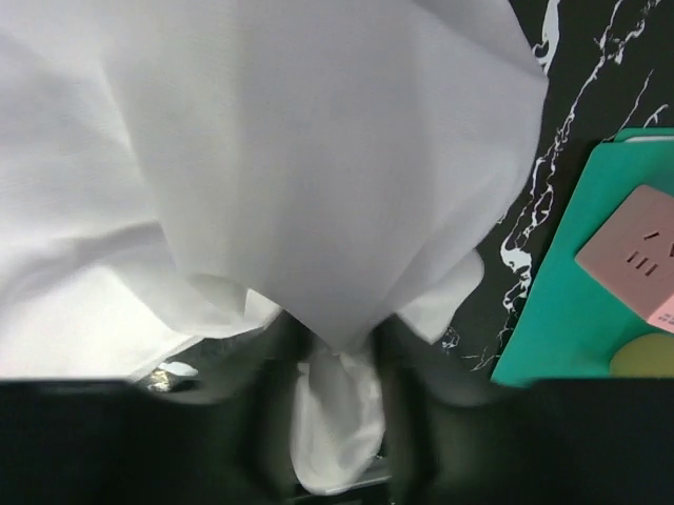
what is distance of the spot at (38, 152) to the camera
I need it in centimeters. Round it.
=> 15 centimeters or so.
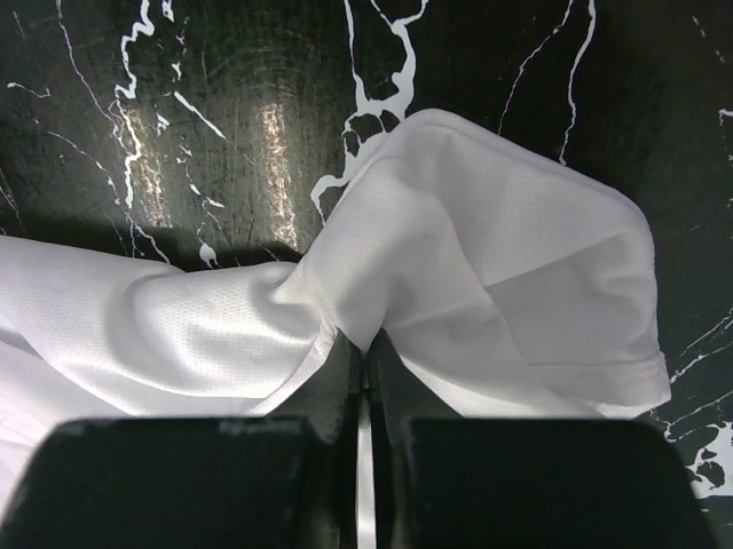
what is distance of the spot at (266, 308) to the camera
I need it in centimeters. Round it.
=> 13 centimeters or so.
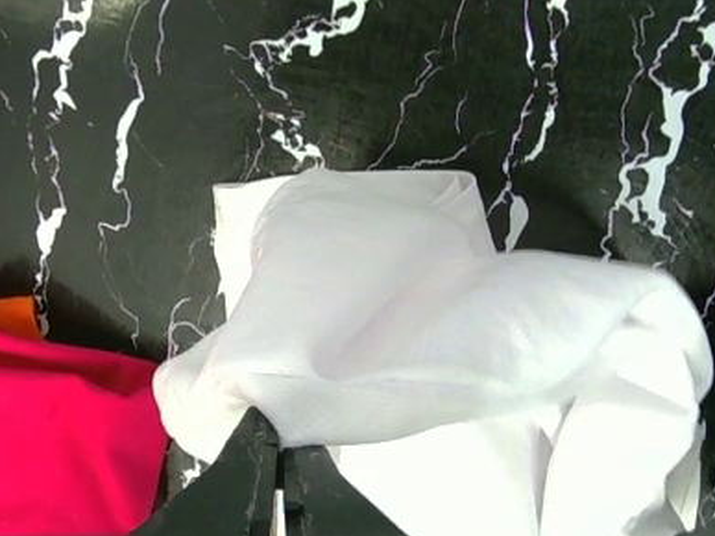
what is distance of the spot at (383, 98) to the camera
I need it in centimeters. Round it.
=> 34 centimeters or so.
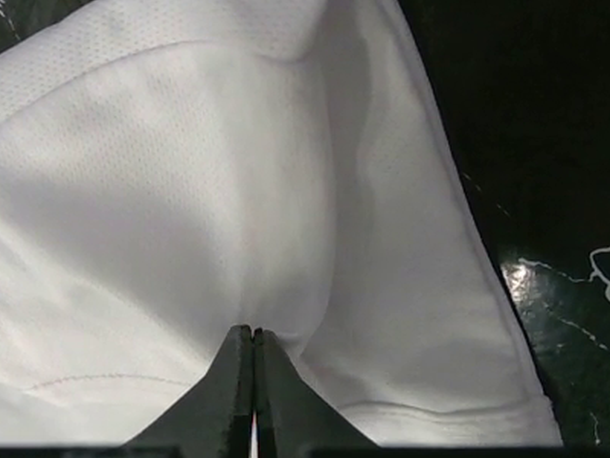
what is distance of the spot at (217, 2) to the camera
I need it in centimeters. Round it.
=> 12 centimeters or so.
